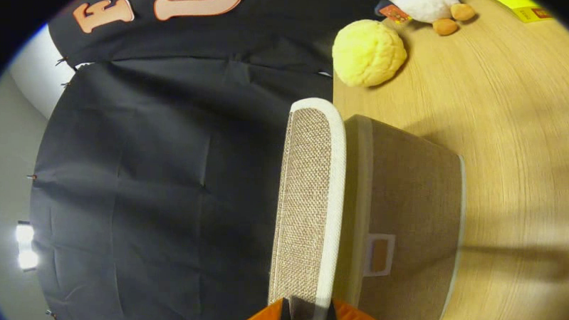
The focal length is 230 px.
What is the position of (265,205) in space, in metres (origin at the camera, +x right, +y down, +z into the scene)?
(-0.079, 0.207, 0.917)

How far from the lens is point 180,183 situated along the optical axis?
863 millimetres

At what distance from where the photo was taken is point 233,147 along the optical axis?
36.72 inches

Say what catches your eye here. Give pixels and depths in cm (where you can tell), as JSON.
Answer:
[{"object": "fuzzy yellow plush ball", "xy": [369, 53], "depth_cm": 37.4}, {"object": "round beige fabric storage box", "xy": [409, 224], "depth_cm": 18.5}, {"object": "pale wooden tabletop", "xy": [517, 152]}, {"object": "small white-framed label window", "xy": [379, 254]}]

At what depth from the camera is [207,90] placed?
0.931m

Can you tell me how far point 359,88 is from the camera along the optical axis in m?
0.549

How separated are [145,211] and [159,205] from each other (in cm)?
6.9

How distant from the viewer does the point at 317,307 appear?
11.6cm

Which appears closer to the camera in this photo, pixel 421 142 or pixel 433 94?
pixel 421 142

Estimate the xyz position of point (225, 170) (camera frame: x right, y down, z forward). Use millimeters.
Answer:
(-235, 42, 909)

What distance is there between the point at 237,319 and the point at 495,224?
1061mm

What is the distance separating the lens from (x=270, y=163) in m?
0.956

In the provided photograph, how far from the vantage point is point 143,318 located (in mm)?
681

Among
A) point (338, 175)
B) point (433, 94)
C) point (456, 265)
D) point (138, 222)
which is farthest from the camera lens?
point (138, 222)

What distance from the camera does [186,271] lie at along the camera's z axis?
2.606ft

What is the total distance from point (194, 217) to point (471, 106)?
93.0 centimetres

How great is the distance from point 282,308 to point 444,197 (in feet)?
0.712
